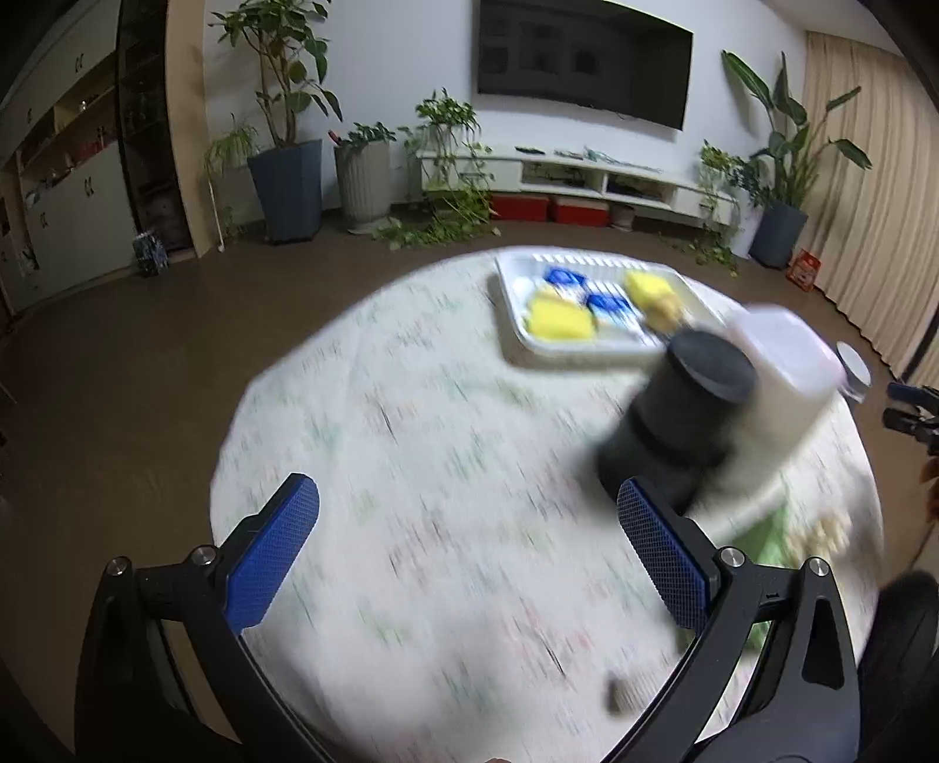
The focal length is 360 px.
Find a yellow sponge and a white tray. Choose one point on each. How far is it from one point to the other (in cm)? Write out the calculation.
Yellow sponge: pixel (556, 321), depth: about 34.9 cm
White tray: pixel (523, 266), depth: about 45.8 cm
Offset across the image: about 9.2 cm
Depth offset = 45.8 - 34.9 = 10.9 cm
Distance = sqrt(offset across the image^2 + depth offset^2) = sqrt(9.2^2 + 10.9^2) = 14.3 cm
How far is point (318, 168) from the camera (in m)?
1.625
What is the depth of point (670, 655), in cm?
14.6
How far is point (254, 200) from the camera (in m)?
1.763
